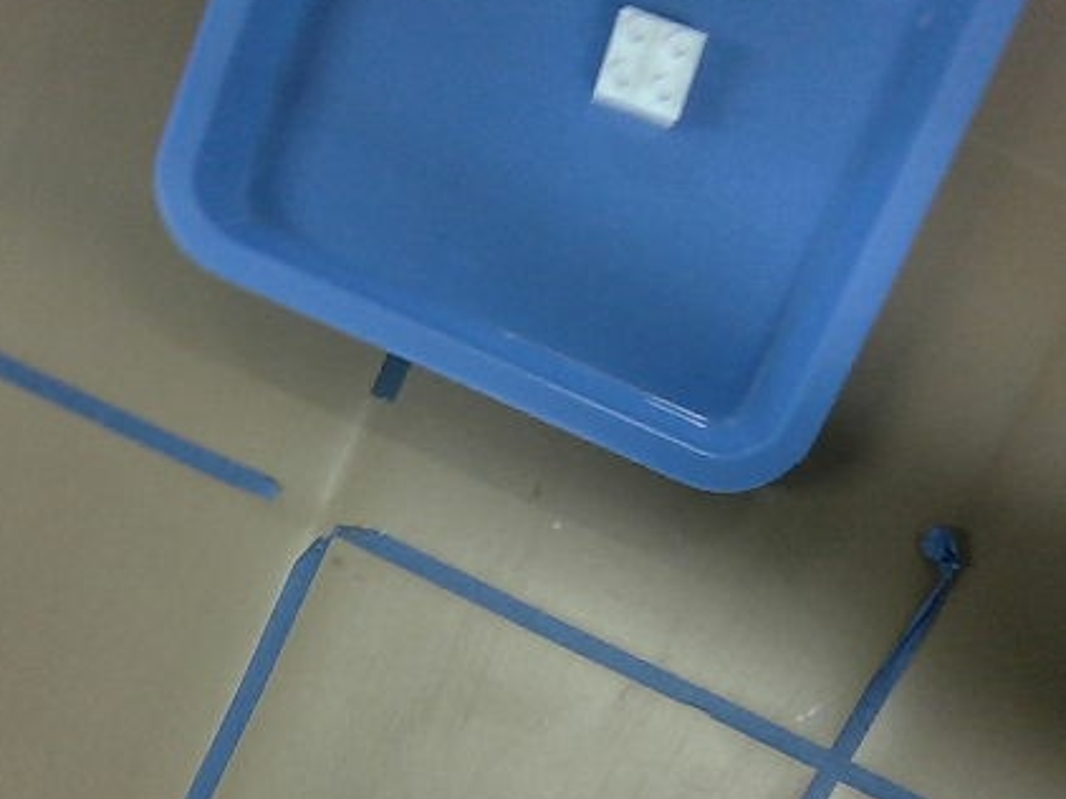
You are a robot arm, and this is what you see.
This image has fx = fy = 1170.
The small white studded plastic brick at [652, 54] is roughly 32 mm across.
